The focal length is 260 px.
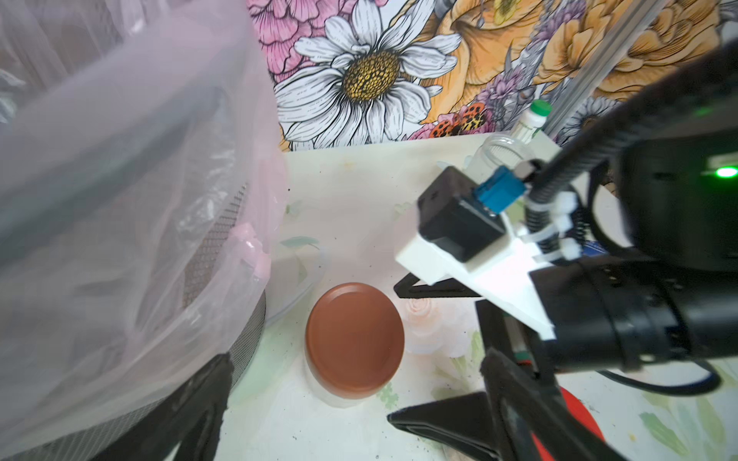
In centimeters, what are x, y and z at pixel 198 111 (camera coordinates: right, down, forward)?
(-4.4, -2.9, 7.1)

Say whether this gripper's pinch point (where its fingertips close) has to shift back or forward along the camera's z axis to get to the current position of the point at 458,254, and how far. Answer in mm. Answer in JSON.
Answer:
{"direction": "forward", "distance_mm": 28}

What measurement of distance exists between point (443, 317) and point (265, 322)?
228 mm

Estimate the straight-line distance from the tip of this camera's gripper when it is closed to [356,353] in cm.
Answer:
11.1

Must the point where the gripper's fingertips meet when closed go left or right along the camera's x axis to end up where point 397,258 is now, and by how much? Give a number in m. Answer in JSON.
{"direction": "right", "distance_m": 0.018}

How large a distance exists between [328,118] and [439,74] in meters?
0.225

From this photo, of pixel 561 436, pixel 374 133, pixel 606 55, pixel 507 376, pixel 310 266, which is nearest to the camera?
pixel 561 436

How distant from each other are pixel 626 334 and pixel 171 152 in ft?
0.652

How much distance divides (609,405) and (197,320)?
46.5cm

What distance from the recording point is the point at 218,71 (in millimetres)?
79

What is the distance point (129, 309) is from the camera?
72 mm

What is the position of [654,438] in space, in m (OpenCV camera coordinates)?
(0.346, 0.239, 0.306)

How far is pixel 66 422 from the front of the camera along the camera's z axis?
0.075 meters

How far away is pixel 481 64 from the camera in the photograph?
51.0 centimetres

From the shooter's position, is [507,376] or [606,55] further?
[606,55]

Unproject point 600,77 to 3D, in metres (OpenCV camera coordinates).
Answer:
(0.566, -0.321, 0.609)

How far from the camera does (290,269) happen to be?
0.349 meters

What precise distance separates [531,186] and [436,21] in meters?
0.427

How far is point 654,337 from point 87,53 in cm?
32.1

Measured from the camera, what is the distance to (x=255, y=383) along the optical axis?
0.269 m

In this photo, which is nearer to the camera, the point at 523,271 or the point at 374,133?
the point at 523,271

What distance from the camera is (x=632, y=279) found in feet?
0.428

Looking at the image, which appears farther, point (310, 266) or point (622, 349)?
point (310, 266)

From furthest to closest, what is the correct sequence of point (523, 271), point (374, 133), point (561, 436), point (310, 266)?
point (374, 133) > point (310, 266) > point (523, 271) > point (561, 436)

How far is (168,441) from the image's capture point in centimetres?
6.4

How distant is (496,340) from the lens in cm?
14.2

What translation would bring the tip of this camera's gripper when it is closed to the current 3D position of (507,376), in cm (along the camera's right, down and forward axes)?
(4.7, -0.5, -1.3)
